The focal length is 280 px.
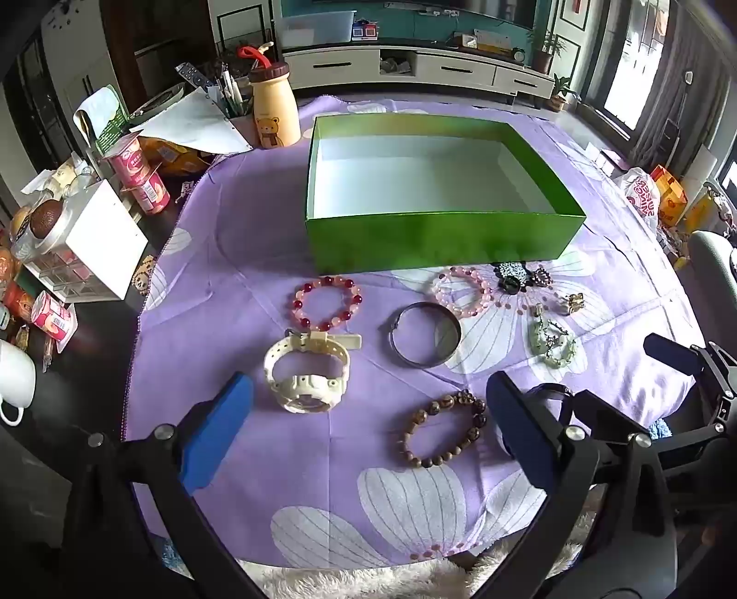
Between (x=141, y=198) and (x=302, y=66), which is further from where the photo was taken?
(x=302, y=66)

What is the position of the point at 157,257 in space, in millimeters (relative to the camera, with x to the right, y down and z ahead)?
(-269, -44, 287)

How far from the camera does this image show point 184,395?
7.90 inches

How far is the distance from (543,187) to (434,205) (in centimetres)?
14.3

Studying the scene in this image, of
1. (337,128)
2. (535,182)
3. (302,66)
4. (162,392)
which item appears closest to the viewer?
(162,392)

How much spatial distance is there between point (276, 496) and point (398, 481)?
92mm

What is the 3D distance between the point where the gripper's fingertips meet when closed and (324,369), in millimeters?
100

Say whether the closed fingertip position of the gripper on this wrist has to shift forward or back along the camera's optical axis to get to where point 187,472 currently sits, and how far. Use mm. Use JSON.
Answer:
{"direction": "back", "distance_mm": 75}

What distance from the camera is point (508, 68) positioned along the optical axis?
1.365 metres

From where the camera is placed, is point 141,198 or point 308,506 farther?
point 141,198

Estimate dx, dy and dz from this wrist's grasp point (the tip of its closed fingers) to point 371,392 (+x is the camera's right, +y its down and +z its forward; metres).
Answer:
(0.003, 0.043, 0.080)

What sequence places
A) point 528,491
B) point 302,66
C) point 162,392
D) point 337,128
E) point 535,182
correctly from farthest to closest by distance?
1. point 302,66
2. point 337,128
3. point 535,182
4. point 162,392
5. point 528,491

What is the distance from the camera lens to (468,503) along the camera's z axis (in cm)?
15.9

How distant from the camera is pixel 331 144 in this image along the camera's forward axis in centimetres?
34.6

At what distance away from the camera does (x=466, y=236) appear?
234mm

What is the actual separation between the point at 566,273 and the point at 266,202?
37.3 cm

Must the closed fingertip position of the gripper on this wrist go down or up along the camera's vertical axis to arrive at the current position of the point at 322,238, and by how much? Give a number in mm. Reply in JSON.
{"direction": "up", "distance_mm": 78}

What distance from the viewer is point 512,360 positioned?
22.2 cm

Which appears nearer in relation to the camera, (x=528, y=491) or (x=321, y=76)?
(x=528, y=491)

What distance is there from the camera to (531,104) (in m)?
1.699

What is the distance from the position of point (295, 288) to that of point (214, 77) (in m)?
0.424

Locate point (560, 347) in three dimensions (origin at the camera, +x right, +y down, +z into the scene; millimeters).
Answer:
(187, 54, 226)

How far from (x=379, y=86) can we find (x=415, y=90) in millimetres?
254

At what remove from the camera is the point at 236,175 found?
359mm

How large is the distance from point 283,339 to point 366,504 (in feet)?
0.472

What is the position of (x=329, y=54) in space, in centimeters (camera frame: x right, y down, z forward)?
(-23.9, -144.6, 126.3)

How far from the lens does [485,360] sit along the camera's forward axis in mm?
223
